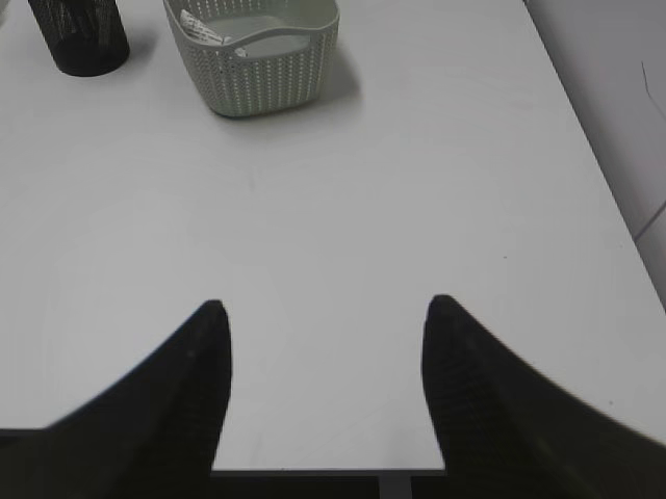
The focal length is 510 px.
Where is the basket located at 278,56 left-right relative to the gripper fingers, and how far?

Probably 0.038 m left.

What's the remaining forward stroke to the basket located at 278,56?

It's 0.365 m.

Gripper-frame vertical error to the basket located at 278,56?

Estimate: 0.027 m up.

